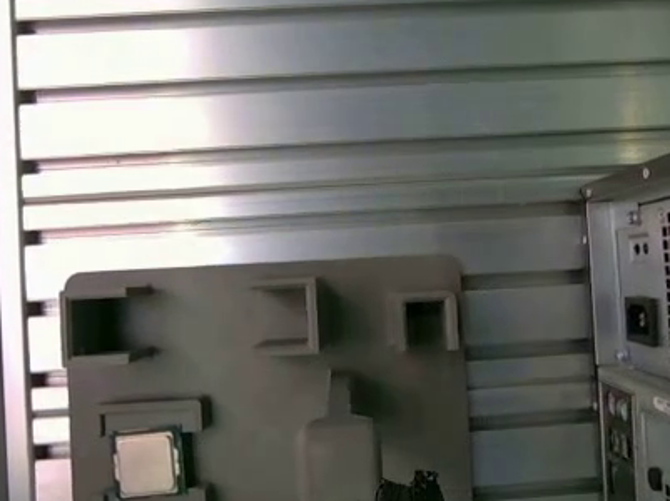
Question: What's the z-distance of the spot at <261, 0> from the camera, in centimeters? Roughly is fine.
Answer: 38

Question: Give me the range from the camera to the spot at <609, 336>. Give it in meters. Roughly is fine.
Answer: 0.36

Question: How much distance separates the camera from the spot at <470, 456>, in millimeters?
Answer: 367

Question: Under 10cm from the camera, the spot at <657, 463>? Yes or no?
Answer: No.

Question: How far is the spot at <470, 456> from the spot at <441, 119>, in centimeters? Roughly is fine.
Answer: 19

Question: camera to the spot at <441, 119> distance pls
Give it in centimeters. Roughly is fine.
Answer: 38

